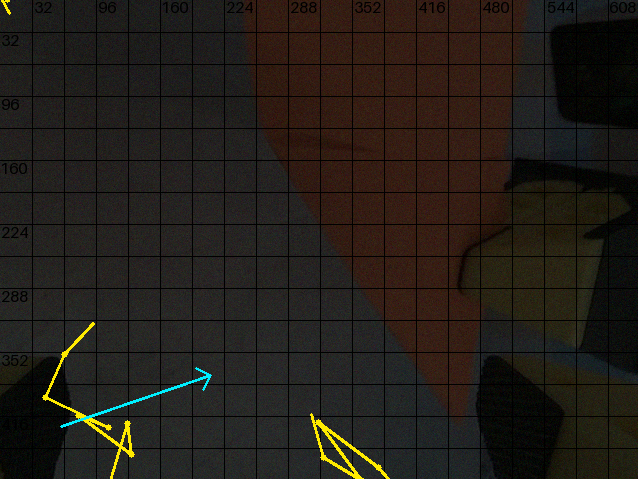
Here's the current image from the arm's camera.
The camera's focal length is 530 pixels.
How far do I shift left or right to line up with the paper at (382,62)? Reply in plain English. The left-right offset of the paper at (382,62) with respect to the end effector is 0.029 m right.
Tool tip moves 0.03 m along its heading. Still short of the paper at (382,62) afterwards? Yes
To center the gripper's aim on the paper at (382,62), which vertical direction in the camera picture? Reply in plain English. Aiming the end effector at the paper at (382,62) requires, in the camera image, a move up.
